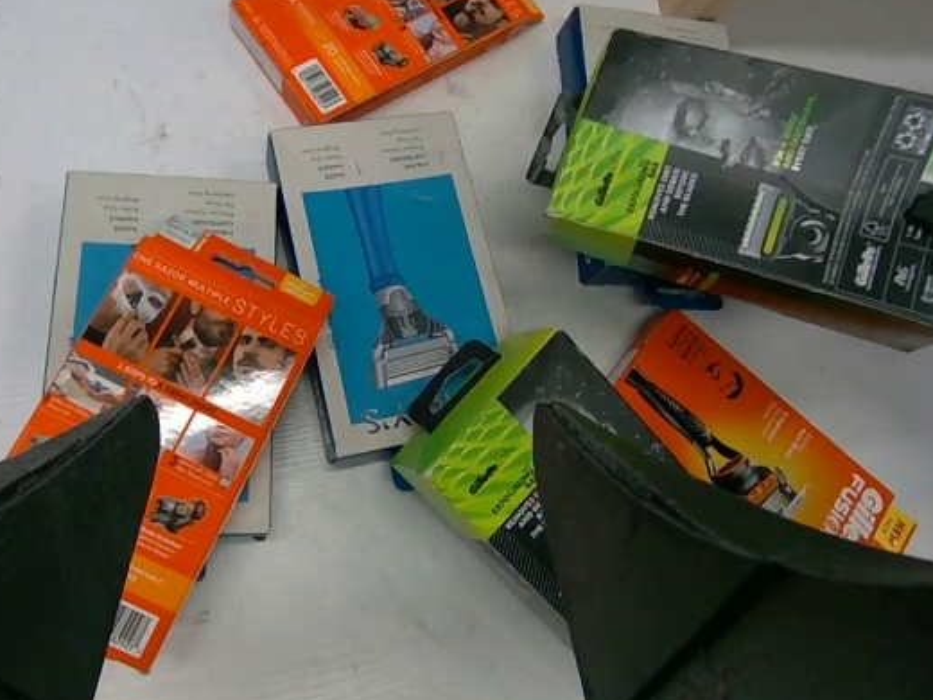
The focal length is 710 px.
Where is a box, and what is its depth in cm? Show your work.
Pixel: (384, 228)
Edge pixels: (329, 290), (489, 258)
Span in the image = √((489 − 329)² + (290 − 258)²) = 163 px
Real span ≈ 9.4 cm
Distance from the camera = focal length × real span ÷ span in the image = 710 × 9.4 ÷ 163 = 40.9 cm
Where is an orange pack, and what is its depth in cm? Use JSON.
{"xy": [397, 9], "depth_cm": 44.8}
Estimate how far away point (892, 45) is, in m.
0.557
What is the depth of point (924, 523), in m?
0.447
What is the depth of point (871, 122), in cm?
30.5
